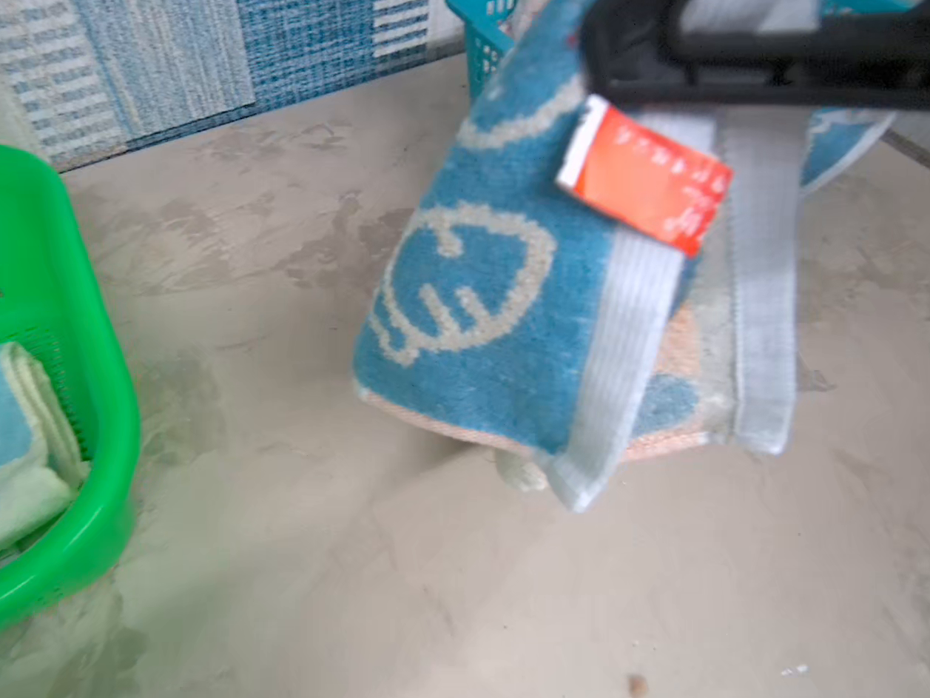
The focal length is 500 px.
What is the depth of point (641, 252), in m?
0.105
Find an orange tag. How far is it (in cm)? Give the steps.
Position in the image: (649, 180)
Edge pixels: (572, 140), (716, 213)
Size in pixels = √((716 − 572)² + (213 − 140)²) = 161 px
Physical size ≈ 3.2 cm
Distance = focal length × physical size ÷ size in pixels = 500 × 3.2 ÷ 161 = 9.9 cm
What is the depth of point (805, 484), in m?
0.310
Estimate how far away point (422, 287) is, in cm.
13.8
